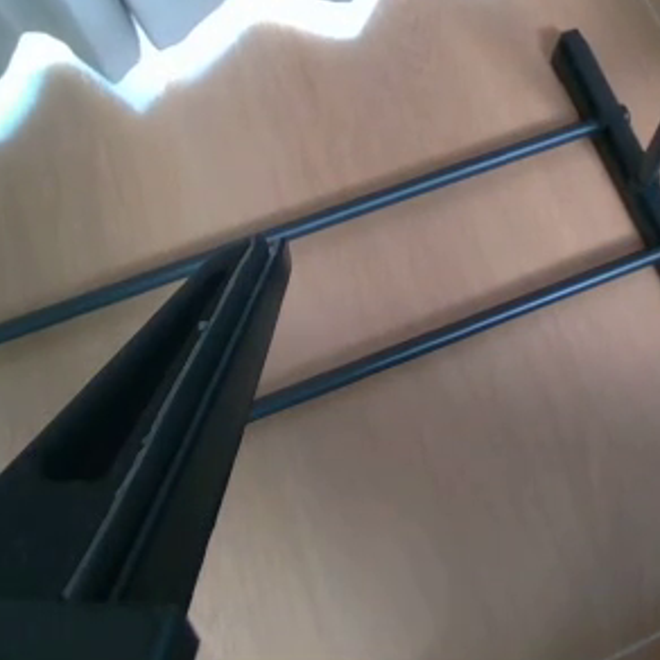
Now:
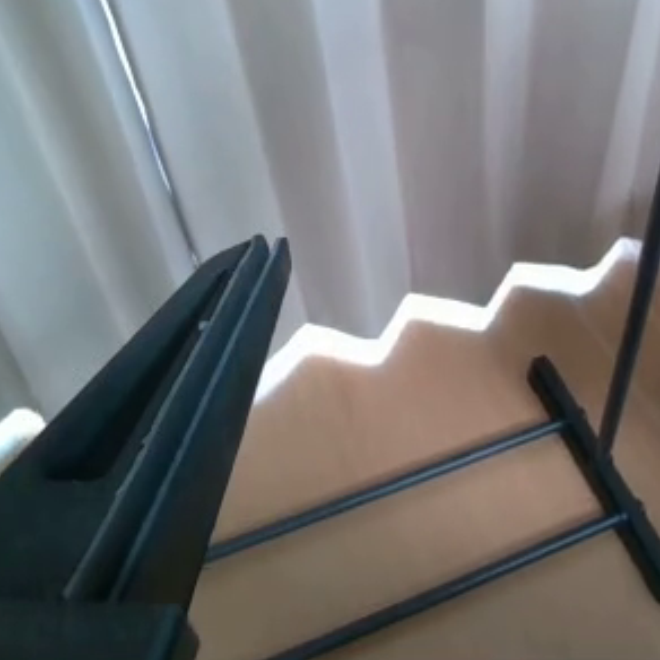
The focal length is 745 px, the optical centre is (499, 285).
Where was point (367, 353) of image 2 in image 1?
[336, 22]
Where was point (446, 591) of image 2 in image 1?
[441, 336]
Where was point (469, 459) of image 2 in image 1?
[471, 170]
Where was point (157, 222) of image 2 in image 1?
out of view
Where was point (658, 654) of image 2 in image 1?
out of view
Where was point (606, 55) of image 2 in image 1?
out of view
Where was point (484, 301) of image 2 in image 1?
out of view
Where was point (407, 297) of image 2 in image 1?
out of view
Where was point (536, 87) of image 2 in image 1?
out of view
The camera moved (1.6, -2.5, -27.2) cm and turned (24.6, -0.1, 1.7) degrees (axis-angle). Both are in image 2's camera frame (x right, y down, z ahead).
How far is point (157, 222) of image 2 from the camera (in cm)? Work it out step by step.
Match in image 1: out of view, so can't triangulate
Estimated depth: about 87.4 cm
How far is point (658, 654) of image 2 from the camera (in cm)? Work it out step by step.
Match in image 1: out of view, so can't triangulate
Estimated depth: about 89.7 cm
